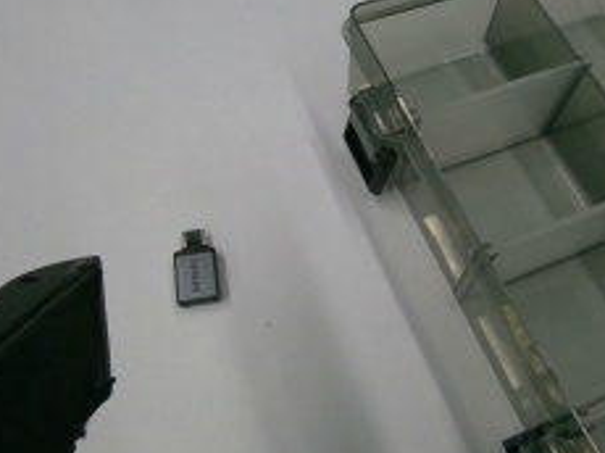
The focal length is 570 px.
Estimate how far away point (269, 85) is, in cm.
23.4
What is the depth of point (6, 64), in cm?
24.0
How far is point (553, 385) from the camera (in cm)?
14.6
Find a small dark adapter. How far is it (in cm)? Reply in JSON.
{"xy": [195, 259], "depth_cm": 19.4}
